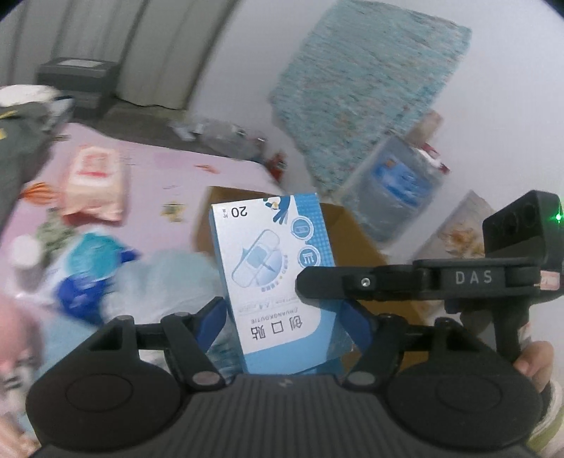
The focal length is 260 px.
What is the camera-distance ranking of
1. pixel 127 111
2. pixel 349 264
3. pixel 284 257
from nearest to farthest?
pixel 284 257, pixel 349 264, pixel 127 111

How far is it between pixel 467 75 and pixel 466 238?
0.74 m

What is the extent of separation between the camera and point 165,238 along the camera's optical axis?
1.328 ft

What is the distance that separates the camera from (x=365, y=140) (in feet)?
3.96

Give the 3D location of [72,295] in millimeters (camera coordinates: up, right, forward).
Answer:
(-62, -236, 219)

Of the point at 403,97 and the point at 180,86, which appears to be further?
the point at 180,86

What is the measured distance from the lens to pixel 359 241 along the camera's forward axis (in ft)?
1.62

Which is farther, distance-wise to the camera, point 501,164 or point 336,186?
point 336,186

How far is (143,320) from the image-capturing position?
0.620 feet

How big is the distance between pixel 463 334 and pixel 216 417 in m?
0.09

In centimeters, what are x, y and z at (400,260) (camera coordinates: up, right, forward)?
(-8.6, 49.5, 104.4)

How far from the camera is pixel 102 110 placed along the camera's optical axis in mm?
1364

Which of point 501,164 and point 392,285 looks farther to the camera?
point 501,164

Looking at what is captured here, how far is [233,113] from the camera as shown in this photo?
1.99 metres

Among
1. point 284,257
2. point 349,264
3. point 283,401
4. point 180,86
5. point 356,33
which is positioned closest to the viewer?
point 283,401

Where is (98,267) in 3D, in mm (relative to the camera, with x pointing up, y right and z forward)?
(-33, -222, 256)

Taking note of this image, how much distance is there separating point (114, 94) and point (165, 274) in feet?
7.69

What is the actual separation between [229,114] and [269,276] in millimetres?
2181

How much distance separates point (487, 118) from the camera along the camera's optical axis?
70.9cm

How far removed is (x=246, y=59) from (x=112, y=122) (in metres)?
1.10

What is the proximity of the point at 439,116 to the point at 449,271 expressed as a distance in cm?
87.0

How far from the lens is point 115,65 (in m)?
1.24

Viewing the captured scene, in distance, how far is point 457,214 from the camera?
705mm
